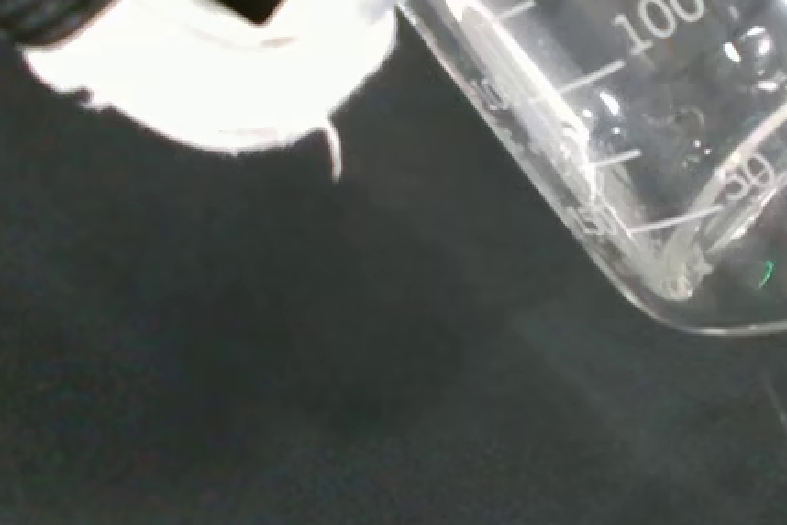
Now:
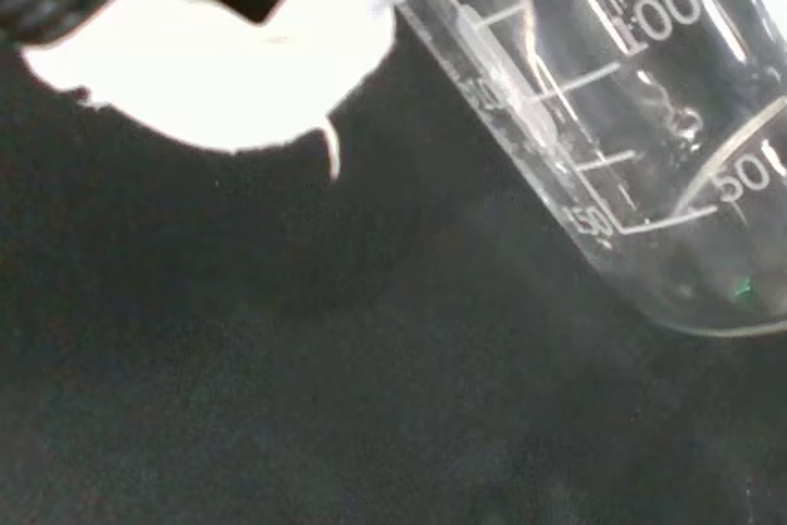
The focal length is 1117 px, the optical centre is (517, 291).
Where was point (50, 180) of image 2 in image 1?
[93, 302]
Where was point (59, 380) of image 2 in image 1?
[98, 506]
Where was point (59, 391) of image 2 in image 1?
[98, 517]
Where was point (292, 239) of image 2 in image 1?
[334, 355]
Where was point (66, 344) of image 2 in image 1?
[106, 467]
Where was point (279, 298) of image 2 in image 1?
[322, 416]
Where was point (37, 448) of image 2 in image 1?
out of view
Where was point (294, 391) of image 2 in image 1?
[338, 514]
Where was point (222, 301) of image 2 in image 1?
[264, 421]
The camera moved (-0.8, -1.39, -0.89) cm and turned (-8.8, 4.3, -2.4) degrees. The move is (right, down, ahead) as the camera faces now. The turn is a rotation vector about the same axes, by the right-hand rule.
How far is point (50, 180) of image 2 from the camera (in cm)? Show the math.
Match in image 1: (93, 302)
Lens distortion: small
Without the rotation = (93, 302) rotated by (8.8, -4.3, 2.4) degrees = (-8, 106)
Disparity in y = 106 - 180 = -74 px
Pixels from centre = 106 - 291 = -185 px
Depth = (focal length * move down - pixels from centre * move ahead) / disparity = (1117 * (-1.39) - (-185) * (-0.89)) / (-74) = (-1552.63 - 164.65) / (-74) = -1717.28 / (-74) = 23.2 cm
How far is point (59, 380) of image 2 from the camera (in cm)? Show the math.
Match in image 1: (98, 506)
Lens distortion: small
Without the rotation = (98, 506) rotated by (8.8, -4.3, 2.4) degrees = (2, 316)
Disparity in y = 316 - 380 = -64 px
Pixels from centre = 316 - 291 = 25 px
Depth = (focal length * move down - pixels from centre * move ahead) / disparity = (1117 * (-1.39) - 25 * (-0.89)) / (-64) = (-1552.63 - (-22.25)) / (-64) = -1530.38 / (-64) = 23.9 cm
